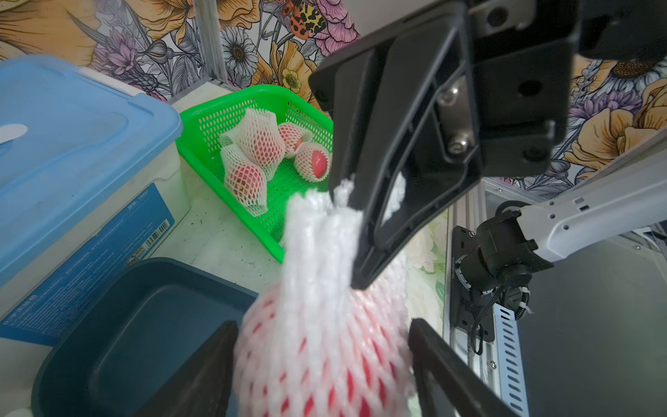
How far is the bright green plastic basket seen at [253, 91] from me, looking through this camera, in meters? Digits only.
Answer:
0.506
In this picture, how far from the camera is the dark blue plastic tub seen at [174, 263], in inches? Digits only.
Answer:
12.0
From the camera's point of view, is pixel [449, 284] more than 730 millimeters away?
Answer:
no
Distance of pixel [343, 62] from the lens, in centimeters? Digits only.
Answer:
10.5
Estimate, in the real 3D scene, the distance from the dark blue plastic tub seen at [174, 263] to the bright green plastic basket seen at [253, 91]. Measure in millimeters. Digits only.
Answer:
361
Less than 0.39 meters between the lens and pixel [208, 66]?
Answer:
no
